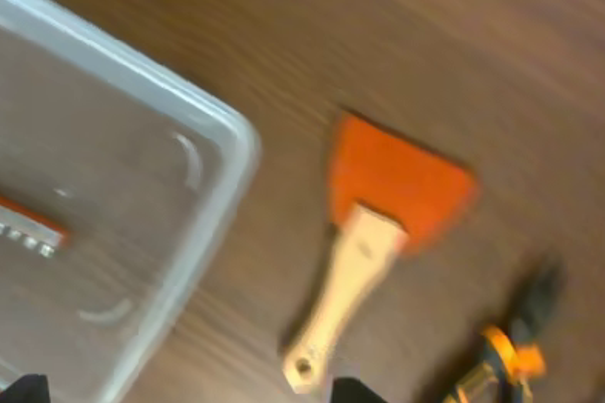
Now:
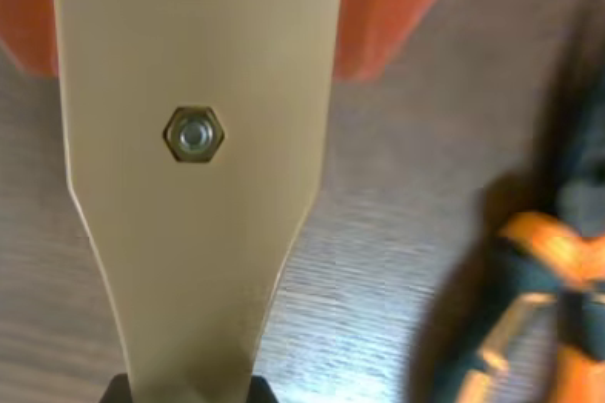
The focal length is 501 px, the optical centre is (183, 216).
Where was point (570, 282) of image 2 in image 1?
[507, 369]
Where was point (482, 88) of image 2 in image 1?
[486, 263]
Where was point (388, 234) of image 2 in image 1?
[424, 319]
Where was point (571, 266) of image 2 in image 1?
[509, 359]
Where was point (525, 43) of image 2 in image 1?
[509, 250]
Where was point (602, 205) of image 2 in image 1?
[528, 334]
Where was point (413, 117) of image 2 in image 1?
[451, 265]
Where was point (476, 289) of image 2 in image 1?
[459, 364]
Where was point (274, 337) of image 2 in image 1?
[350, 355]
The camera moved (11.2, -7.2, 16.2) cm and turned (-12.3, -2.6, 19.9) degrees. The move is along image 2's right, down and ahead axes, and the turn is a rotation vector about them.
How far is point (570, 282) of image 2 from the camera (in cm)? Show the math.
Match in image 1: (507, 369)
Lens distortion: small
Corrected for the turn = (507, 369) rotated by (12.3, 2.6, -19.9) degrees = (549, 139)
Parallax in y = 139 − 282 = -143 px
Pixels from centre = 139 − 216 = -77 px
Depth = (focal length × move down − pixels from centre × move ahead) ÷ parallax = (501 × (-7.2) − (-77) × 16.2) ÷ (-143) = (-3607.2 − (-1247.4)) ÷ (-143) = -2359.8 ÷ (-143) = 16.5 cm
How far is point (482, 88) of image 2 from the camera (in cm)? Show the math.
Match in image 1: (486, 263)
Lens distortion: small
Corrected for the turn = (486, 263) rotated by (12.3, 2.6, -19.9) degrees = (505, 40)
Parallax in y = 40 − 88 = -48 px
Pixels from centre = 40 − 216 = -176 px
Depth = (focal length × move down − pixels from centre × move ahead) ÷ parallax = (501 × (-7.2) − (-176) × 16.2) ÷ (-48) = (-3607.2 − (-2851.2)) ÷ (-48) = -756 ÷ (-48) = 15.8 cm
